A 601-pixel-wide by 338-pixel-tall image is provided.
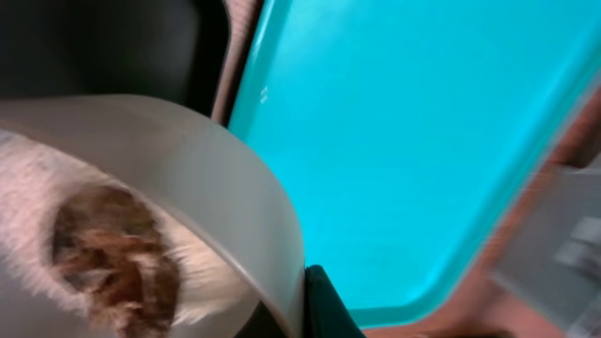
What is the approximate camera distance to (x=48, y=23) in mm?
139

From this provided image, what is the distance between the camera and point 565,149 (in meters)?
0.337

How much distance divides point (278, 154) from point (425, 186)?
15.0cm

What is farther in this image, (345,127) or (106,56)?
(345,127)

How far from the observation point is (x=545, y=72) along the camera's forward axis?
0.268 m

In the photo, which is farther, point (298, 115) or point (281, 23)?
point (298, 115)

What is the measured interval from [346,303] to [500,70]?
0.861 ft

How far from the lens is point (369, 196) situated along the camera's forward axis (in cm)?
26.1

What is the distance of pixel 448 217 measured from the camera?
1.034ft

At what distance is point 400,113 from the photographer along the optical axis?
0.233m

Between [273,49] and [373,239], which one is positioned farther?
[373,239]

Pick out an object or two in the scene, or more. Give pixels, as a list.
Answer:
- bowl (216, 178)

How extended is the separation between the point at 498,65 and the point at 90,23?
279 mm

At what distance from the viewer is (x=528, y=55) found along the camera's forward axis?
25.1 cm

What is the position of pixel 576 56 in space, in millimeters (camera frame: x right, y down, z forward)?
(247, -101, 272)

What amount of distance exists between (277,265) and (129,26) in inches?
5.69

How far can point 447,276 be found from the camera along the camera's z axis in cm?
35.5

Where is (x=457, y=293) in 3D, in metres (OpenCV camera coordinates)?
(0.207, 0.164, 0.400)
